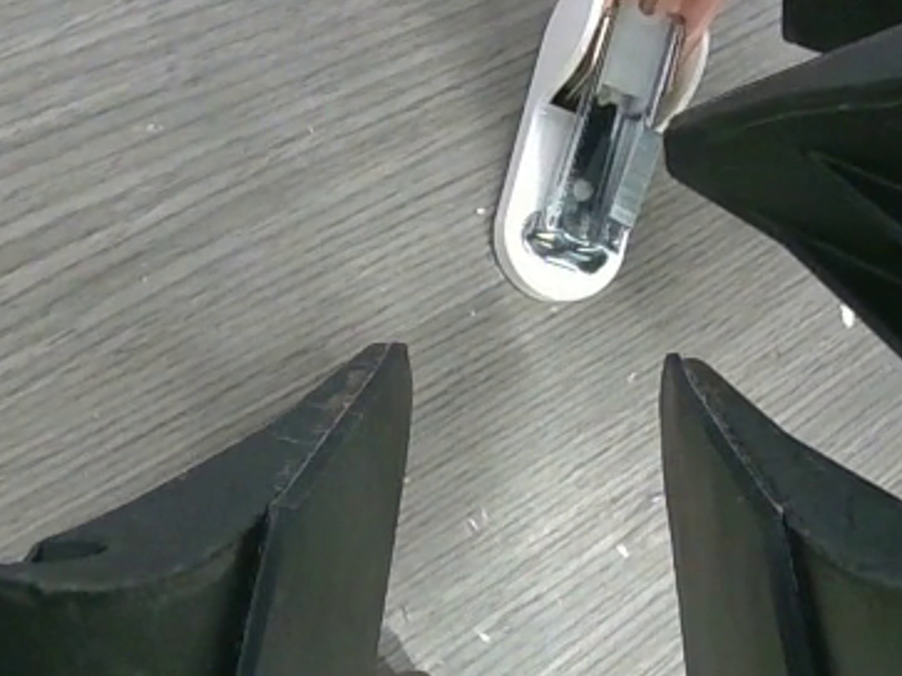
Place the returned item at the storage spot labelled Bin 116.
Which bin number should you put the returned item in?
The returned item should go in bin 116.

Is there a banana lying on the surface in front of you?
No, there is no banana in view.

Horizontally speaking, is the pink-and-white stapler near x=654, y=33 right of the tool tip?
Yes.

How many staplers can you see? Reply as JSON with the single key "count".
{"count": 1}

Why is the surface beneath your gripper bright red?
It isn't red; it's grey.

